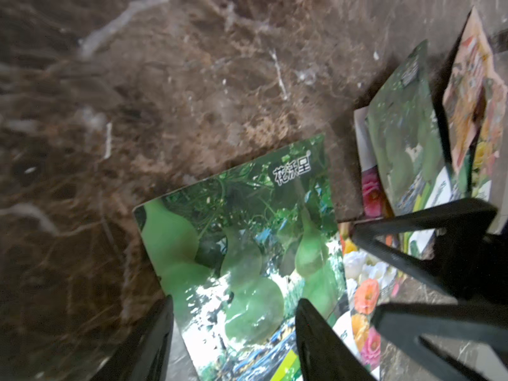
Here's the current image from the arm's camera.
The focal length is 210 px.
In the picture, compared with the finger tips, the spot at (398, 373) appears lower.
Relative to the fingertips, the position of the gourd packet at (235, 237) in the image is higher.
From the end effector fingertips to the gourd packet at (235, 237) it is 0.03 m.
